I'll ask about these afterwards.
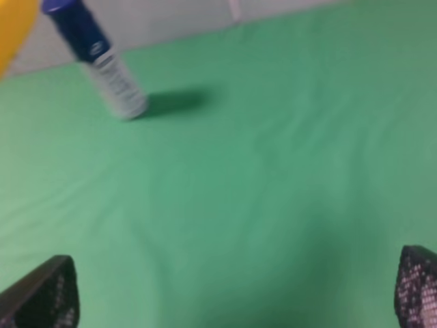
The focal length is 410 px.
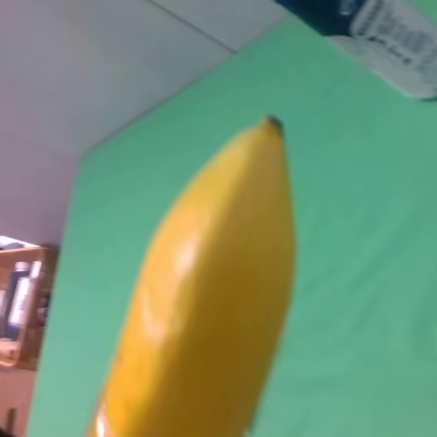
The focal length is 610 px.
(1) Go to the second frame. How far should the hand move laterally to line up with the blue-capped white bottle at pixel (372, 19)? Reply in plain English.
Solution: 9.8 cm right, roughly.
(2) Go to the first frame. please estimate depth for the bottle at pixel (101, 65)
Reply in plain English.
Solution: Estimated at 49.9 cm.
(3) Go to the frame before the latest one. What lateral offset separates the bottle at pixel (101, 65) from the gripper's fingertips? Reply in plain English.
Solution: Approximately 14.2 cm left.
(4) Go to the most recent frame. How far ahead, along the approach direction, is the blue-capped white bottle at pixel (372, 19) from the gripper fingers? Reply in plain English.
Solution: Around 30.1 cm to go.
